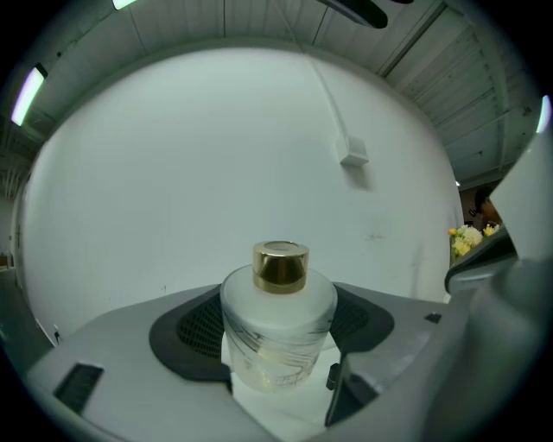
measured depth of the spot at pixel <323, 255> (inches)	12.0
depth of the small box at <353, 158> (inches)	12.7
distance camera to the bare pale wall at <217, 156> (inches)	11.5
